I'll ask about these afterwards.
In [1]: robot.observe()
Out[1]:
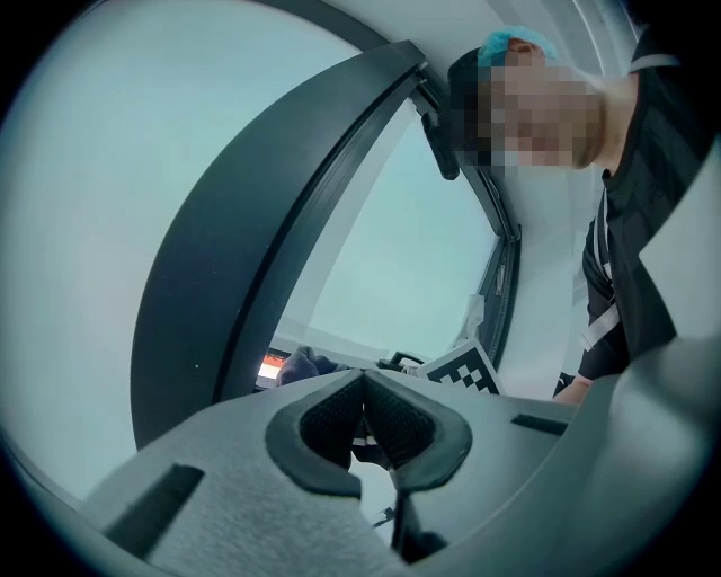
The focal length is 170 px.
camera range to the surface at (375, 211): 39.4 cm
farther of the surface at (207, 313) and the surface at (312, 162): the surface at (312, 162)
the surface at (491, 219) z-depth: 64.5 cm
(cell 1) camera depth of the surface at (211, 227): 9.6 cm
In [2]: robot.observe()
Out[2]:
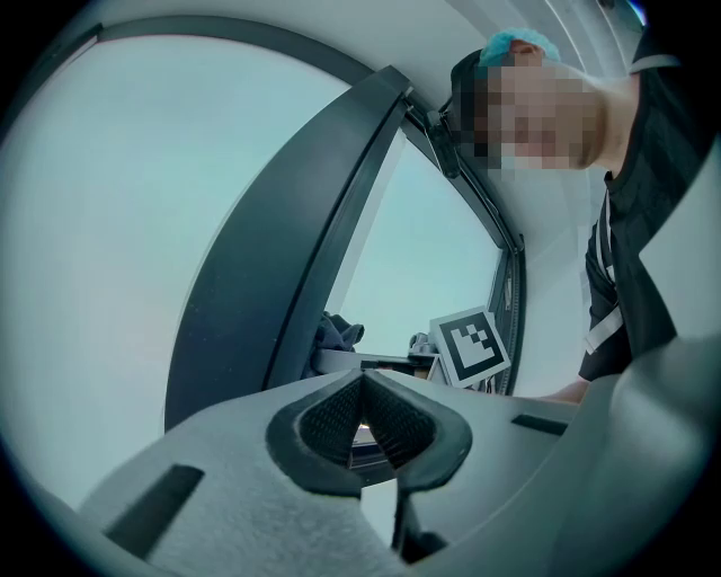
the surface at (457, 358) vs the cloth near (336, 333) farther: the cloth near (336, 333)
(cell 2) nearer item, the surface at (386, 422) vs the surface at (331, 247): the surface at (386, 422)
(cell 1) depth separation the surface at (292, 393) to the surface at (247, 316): 5.9 cm
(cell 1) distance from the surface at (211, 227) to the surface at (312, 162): 10.2 cm
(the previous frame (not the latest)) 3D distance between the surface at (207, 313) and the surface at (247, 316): 3.6 cm
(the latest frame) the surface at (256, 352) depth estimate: 11.8 cm
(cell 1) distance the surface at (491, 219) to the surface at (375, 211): 63.7 cm
